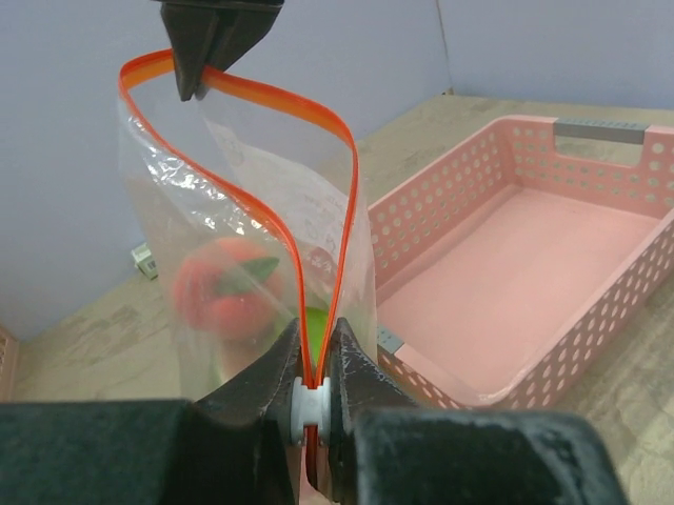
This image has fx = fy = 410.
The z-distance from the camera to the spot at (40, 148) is 52.2 cm.
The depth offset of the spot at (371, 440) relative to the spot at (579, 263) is -32.1 cm.
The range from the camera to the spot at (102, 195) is 57.6 cm.
